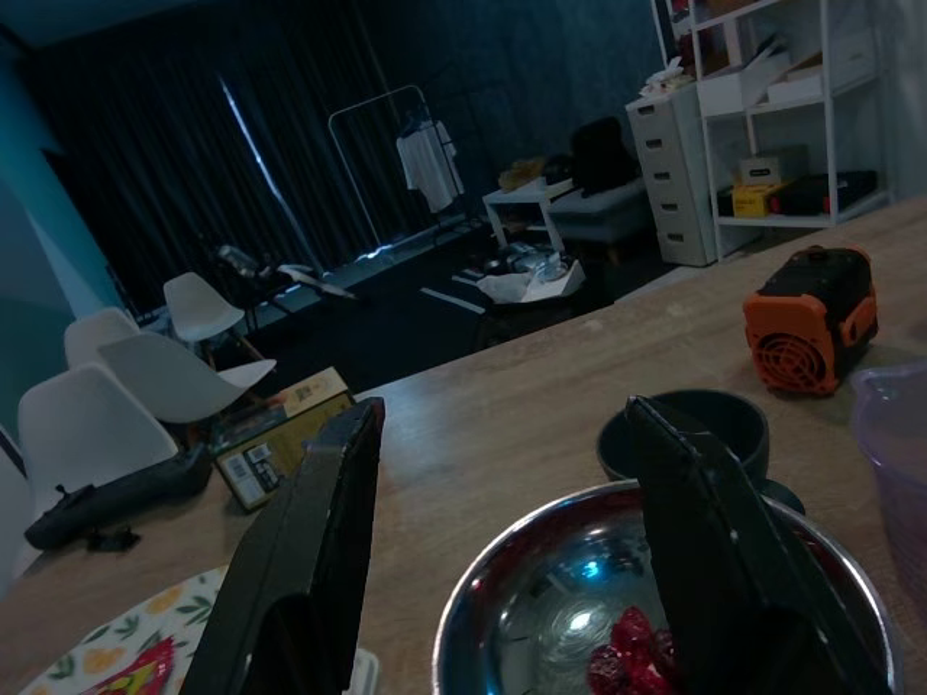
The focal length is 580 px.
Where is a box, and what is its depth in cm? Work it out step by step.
Location: (258, 448)
Opposite edges: (222, 476), (352, 401)
Apparent span = √((352 − 222)² + (476 − 401)²) = 150 px
Real span ≈ 13.1 cm
Distance from the camera = focal length × real span ÷ apparent span = 580 × 13.1 ÷ 150 = 50.7 cm
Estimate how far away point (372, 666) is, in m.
0.314
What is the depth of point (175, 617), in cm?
38.8
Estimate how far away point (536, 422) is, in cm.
49.3
